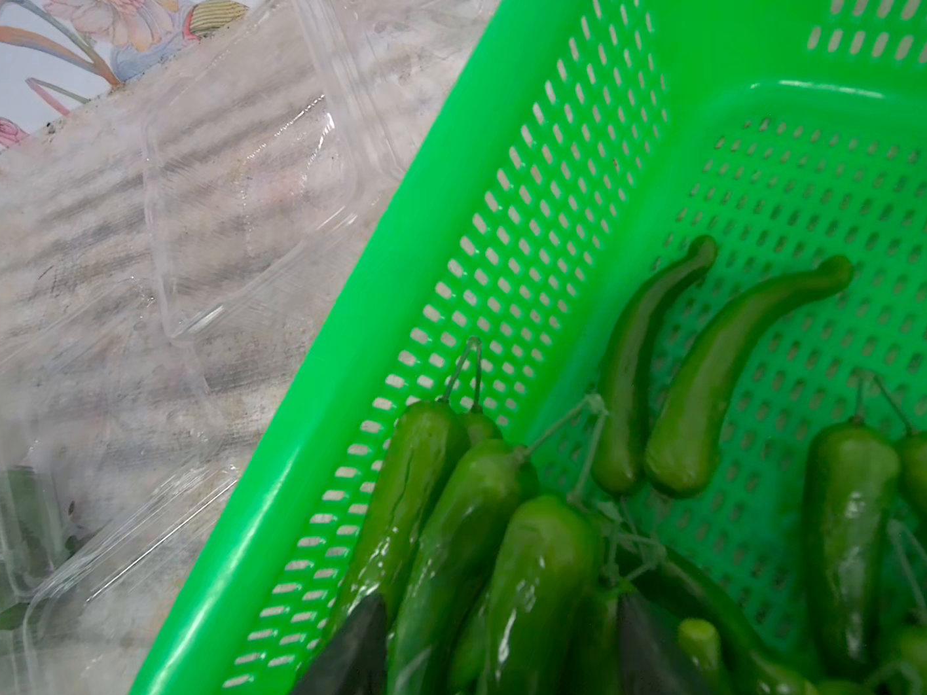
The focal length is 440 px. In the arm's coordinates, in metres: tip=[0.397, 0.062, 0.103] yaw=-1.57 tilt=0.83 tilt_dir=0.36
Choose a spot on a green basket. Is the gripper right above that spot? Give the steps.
Green basket: at (922, 137)
Going straight down, the gripper lands at: (501, 626)
Gap right in the picture ≈ 0.136 m
Gap up in the picture ≈ 0.148 m
Picture right, in the arm's axes = (cos(yaw), sin(yaw)) = (cos(-1.57), sin(-1.57)) = (0.001, -1.000)
Picture up, in the arm's axes = (-sin(yaw), cos(yaw)) = (1.000, 0.001)
Move = gap right × picture right + gap up × picture up = 0.136 × (0.001, -1.000) + 0.148 × (1.000, 0.001) = (0.148, -0.136) m
Goal = tip + move = (0.397, 0.062) + (0.148, -0.136) = (0.545, -0.074) m
Distance to move = √(0.148² + (-0.136)²) = 0.201 m
Lined up (within 0.02 m)? 0.201 ≥ 0.02, so no
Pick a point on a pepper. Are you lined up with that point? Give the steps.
Pepper: at (681, 451)
Going straight down, the gripper lands at: (501, 626)
Gap right in the picture ≈ 0.041 m
Gap up in the picture ≈ 0.039 m
Picture right, in the arm's axes = (cos(yaw), sin(yaw)) = (cos(-1.57), sin(-1.57)) = (0.001, -1.000)
Picture up, in the arm's axes = (-sin(yaw), cos(yaw)) = (1.000, 0.001)
Move = gap right × picture right + gap up × picture up = 0.041 × (0.001, -1.000) + 0.039 × (1.000, 0.001) = (0.039, -0.041) m
Goal = tip + move = (0.397, 0.062) + (0.039, -0.041) = (0.436, 0.021) m
Distance to move = √(0.039² + (-0.041)²) = 0.057 m
Lined up (within 0.02 m)? 0.057 ≥ 0.02, so no
